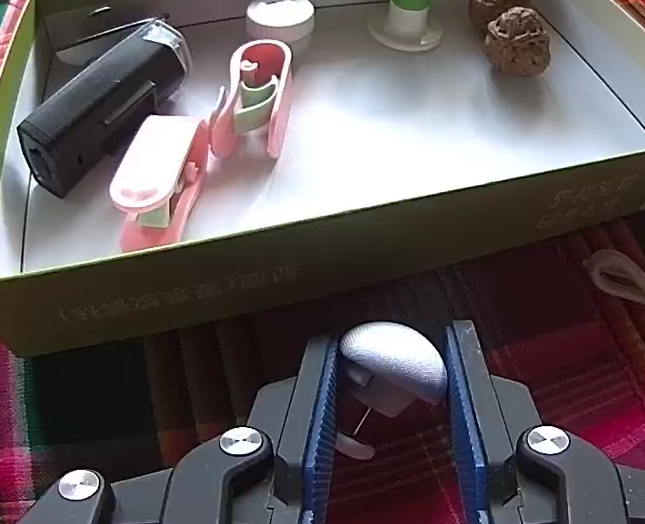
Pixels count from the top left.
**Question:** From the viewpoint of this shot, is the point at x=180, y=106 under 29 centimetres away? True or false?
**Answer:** true

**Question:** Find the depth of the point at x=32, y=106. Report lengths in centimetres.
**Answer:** 17.4

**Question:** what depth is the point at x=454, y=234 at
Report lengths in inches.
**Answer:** 5.4

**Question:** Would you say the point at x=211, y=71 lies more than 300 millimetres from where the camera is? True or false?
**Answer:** false

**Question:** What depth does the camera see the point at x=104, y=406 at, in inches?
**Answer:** 5.1

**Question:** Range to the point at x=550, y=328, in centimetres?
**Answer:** 14.6

